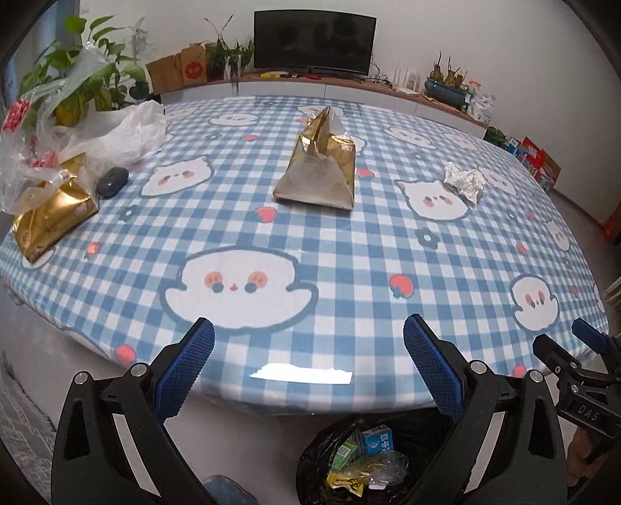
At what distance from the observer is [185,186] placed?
258 mm

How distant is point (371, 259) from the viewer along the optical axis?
0.680ft

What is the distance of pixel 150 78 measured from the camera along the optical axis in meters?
0.99

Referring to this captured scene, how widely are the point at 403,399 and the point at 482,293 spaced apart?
0.445 ft

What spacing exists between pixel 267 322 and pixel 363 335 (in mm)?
70

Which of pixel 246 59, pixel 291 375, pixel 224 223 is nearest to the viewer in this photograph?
pixel 291 375

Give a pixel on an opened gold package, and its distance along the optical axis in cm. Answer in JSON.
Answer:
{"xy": [322, 163], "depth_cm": 19.6}

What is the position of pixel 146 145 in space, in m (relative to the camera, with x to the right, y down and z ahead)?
(-0.266, -0.181, 0.295)

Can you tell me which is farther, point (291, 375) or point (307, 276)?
point (307, 276)

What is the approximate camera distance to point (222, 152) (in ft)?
1.01

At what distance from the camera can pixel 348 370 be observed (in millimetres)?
148

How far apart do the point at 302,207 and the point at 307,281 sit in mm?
88

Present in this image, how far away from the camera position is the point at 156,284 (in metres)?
0.18

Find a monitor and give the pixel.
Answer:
(314, 43)

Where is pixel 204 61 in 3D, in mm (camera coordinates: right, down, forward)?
(-631, -1173, 987)

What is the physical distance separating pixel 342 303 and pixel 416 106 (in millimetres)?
1506

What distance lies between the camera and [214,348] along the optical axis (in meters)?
0.15

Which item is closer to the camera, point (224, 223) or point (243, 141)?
point (224, 223)

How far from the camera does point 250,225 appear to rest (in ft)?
0.73

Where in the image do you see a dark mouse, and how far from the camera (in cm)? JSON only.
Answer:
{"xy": [113, 181], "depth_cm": 23.7}
